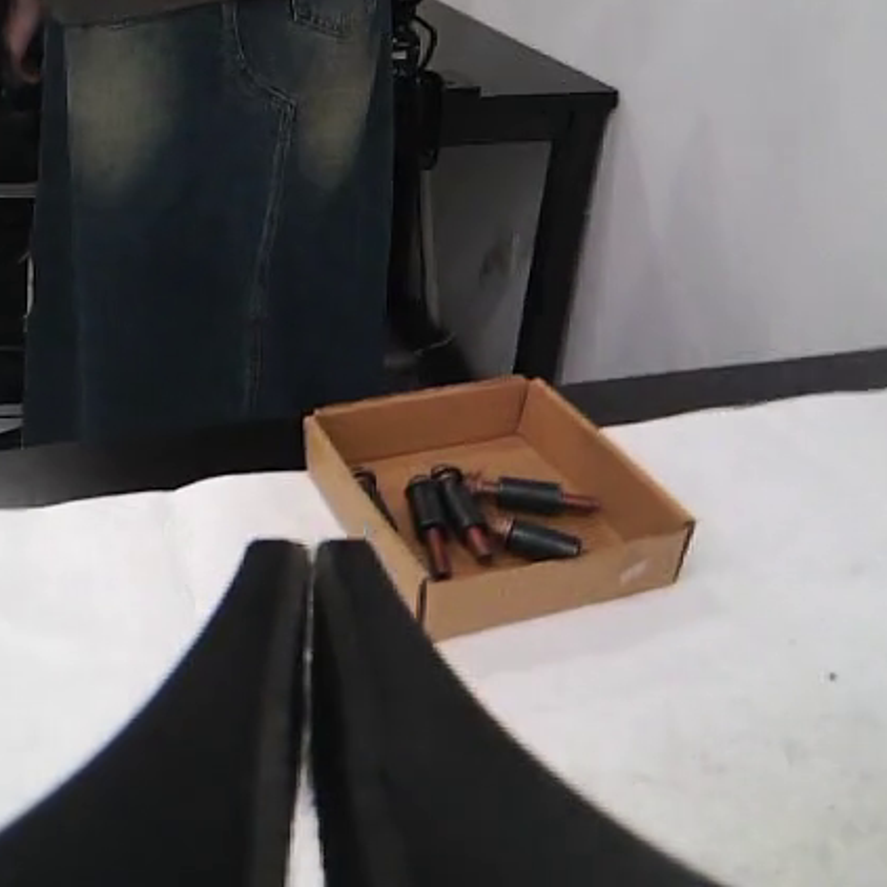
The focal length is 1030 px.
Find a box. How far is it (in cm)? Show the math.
Position in the image: (640, 566)
Edge pixels: (349, 533), (634, 463)
Size in pixels = √((634 - 349)² + (533 - 463)²) = 293 px
True size ≈ 16.1 cm
Depth = focal length × true size / size in pixels = 1030 × 16.1 / 293 = 56.6 cm
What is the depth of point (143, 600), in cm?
51.3
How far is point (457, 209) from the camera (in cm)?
200.5
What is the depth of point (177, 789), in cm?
6.9
